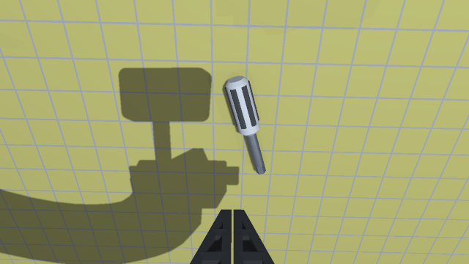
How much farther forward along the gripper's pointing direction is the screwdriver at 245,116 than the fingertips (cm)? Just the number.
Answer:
13.6
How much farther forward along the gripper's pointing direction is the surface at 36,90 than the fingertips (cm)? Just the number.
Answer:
15.9
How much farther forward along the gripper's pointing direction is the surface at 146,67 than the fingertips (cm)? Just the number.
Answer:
15.8
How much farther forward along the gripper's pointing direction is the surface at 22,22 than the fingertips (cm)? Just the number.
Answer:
15.8
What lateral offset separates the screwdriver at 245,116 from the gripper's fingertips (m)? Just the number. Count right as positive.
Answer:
0.011
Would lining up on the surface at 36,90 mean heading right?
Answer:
No
